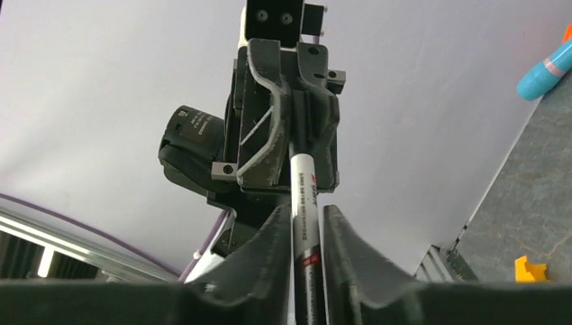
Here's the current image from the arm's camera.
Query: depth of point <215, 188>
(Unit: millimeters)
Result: It's roughly 347 millimeters from the lens.
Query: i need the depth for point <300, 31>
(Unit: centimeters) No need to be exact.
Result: Looks like 29 centimeters.
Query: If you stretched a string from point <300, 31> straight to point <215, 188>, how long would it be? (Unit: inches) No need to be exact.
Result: roughly 6 inches
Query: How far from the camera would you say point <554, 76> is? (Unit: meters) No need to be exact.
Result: 0.57 meters.
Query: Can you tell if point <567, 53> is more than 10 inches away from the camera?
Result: Yes.
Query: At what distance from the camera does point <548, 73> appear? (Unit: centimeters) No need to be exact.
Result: 57 centimeters, roughly.
